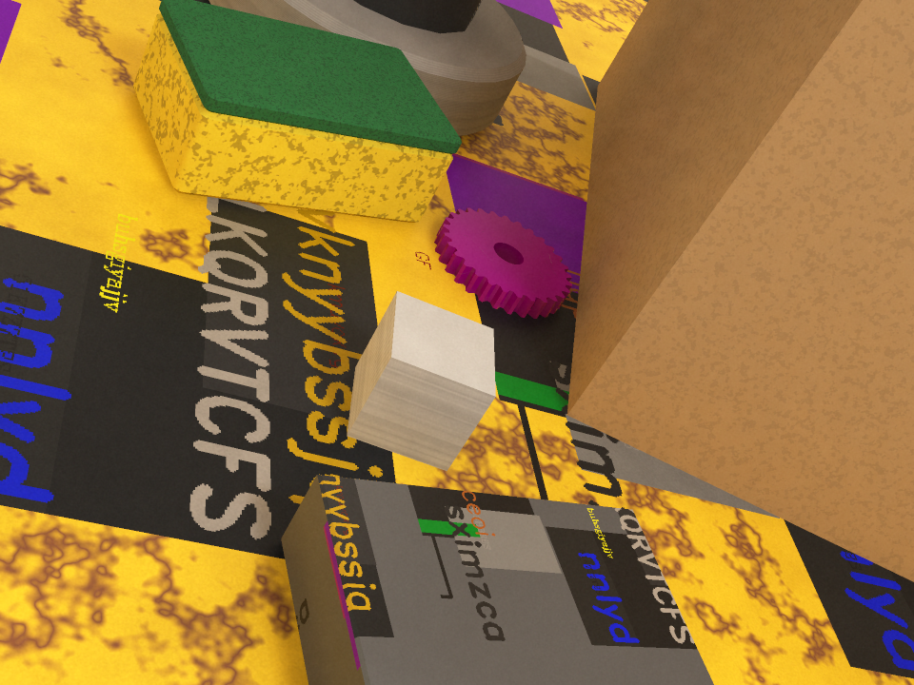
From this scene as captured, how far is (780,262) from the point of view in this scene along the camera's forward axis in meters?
0.334

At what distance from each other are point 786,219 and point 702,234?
24mm

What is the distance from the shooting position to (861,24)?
294 mm

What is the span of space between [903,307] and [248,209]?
0.209 metres

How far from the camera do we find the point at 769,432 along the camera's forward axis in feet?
1.207

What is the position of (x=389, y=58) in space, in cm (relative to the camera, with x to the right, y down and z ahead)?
(-2.5, -10.6, 42.7)

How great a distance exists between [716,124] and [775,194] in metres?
0.052

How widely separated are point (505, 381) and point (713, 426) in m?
0.069

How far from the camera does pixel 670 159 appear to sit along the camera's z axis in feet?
1.313

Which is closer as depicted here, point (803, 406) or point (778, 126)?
point (778, 126)

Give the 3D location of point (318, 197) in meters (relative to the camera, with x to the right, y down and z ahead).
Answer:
(-0.048, -0.050, 0.393)

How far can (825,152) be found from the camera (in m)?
0.314

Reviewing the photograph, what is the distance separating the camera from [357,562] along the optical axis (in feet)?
0.820

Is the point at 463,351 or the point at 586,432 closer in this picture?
the point at 463,351

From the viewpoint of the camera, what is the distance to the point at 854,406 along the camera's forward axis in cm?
35.8

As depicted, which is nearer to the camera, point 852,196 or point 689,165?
point 852,196

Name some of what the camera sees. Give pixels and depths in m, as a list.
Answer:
- block [423,382]: 0.307 m

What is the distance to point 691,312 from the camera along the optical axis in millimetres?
347
